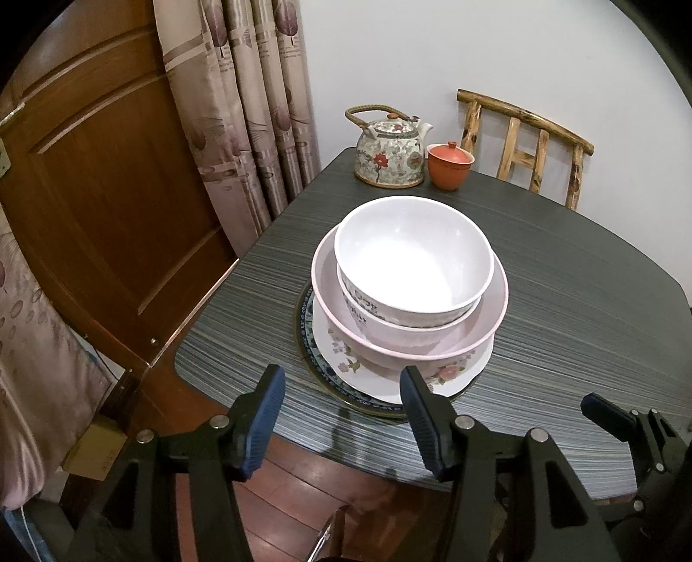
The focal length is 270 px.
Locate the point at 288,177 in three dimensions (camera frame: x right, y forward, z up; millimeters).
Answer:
(-188, 864, 430)

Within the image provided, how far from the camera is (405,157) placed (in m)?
0.394

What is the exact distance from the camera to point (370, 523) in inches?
20.46

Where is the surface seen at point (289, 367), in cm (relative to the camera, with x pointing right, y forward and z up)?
(-5.2, 25.6, -6.9)

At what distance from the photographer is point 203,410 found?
0.724 m

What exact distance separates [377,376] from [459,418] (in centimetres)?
13.9

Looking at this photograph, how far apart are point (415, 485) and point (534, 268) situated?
337 millimetres

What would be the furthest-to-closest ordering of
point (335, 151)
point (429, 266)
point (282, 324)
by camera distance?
point (335, 151), point (282, 324), point (429, 266)

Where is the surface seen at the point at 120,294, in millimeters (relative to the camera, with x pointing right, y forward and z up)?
(-688, 614, 12)

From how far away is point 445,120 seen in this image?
59.3 centimetres

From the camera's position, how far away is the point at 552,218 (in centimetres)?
40.1

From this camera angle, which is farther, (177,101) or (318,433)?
(177,101)

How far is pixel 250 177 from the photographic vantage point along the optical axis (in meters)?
0.707

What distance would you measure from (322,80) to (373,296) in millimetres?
864

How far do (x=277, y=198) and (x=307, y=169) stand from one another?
6.93 inches

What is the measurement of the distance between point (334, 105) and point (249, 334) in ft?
2.643

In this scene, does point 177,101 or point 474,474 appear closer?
point 474,474

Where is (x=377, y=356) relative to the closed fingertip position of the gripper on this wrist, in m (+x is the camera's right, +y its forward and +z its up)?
(0.022, 0.029, -0.001)

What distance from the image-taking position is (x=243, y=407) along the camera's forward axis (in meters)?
0.084

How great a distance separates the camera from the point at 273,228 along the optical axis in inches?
15.18

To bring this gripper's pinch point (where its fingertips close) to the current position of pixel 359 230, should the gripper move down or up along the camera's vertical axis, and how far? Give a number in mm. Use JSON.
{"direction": "up", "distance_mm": 89}

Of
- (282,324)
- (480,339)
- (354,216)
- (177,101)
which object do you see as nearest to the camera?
(480,339)

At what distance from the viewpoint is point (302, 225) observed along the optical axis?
0.385 meters

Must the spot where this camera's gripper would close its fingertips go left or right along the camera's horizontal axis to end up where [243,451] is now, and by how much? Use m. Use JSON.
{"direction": "left", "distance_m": 0.029}

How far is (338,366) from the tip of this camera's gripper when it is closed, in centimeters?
8.4

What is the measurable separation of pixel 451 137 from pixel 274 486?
3.676 ft
